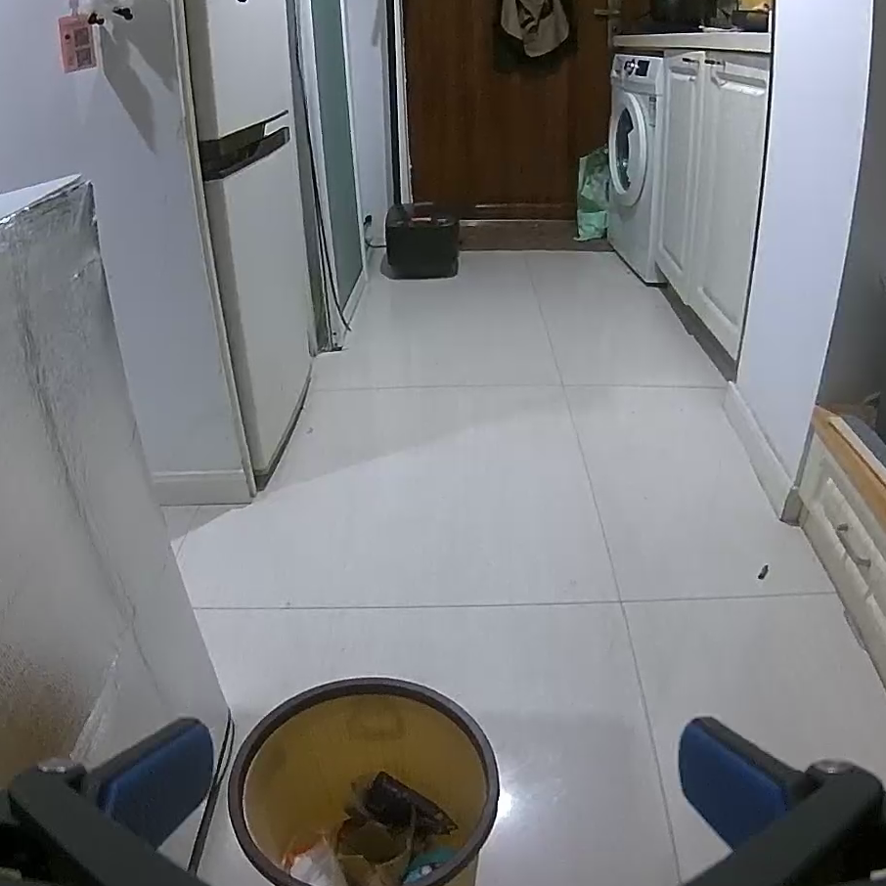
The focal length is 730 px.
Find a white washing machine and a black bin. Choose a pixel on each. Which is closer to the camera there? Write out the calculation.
White washing machine: pixel (634, 75), depth ~ 209.4 cm
Black bin: pixel (422, 234), depth ~ 236.6 cm
Depths: 209.4 < 236.6
Answer: white washing machine
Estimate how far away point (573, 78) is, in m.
2.56
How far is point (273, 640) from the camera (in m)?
1.11
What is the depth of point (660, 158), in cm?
203.7
